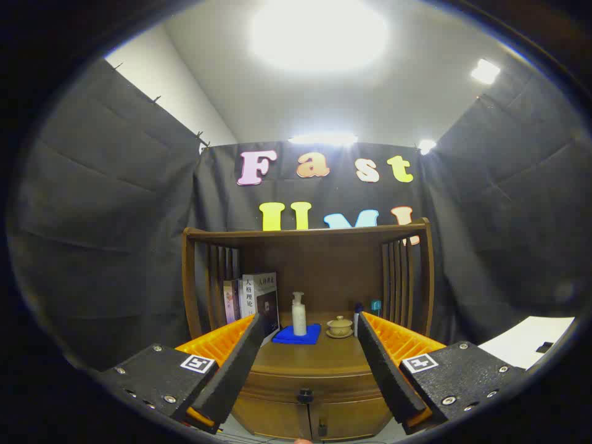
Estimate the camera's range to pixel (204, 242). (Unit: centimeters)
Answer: 47
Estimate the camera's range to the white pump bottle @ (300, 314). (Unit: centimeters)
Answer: 56
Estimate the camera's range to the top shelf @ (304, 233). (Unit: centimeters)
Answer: 39
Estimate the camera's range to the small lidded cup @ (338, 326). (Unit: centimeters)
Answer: 52
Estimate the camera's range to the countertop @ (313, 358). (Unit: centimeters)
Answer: 40
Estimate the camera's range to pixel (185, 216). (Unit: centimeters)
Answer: 107
